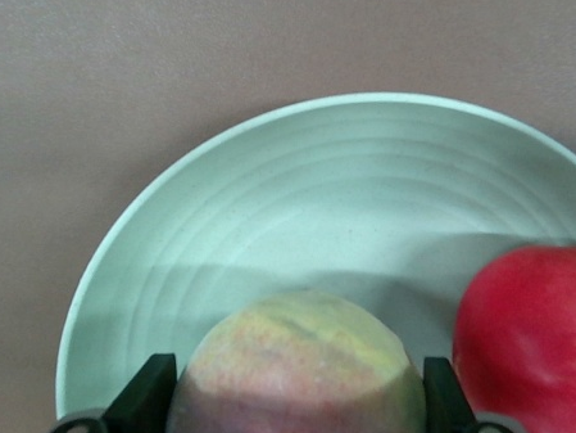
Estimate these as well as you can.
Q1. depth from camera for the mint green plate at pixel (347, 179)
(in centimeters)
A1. ~18.2 cm

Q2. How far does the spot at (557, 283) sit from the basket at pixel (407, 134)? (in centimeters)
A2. basket not found

